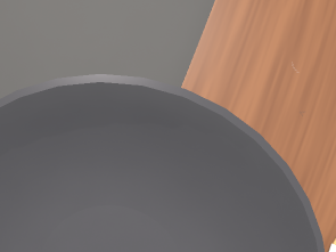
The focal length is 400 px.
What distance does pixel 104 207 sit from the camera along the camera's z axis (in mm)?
190

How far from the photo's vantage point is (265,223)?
0.167 meters

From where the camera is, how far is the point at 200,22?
0.207 metres

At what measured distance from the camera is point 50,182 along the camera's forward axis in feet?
0.600
